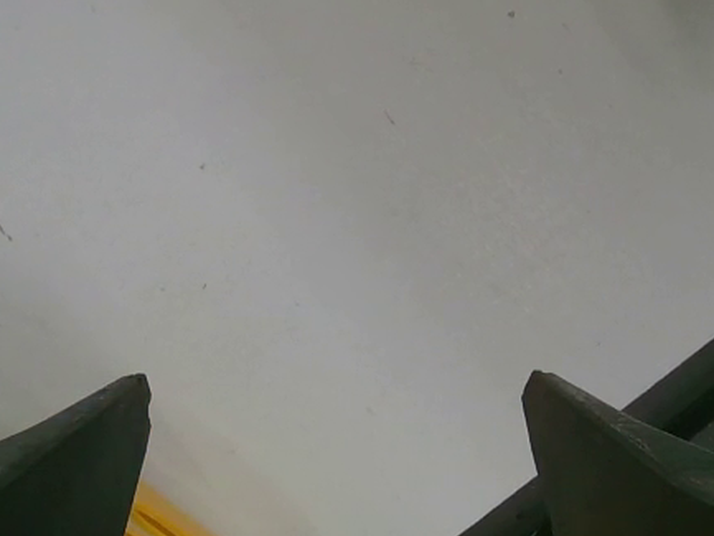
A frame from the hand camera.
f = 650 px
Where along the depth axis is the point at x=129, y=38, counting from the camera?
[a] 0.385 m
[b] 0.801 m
[a] 0.385 m
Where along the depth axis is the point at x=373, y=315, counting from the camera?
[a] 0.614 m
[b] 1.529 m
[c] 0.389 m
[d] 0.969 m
[c] 0.389 m
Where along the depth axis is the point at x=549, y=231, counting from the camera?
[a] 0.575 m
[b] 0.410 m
[b] 0.410 m
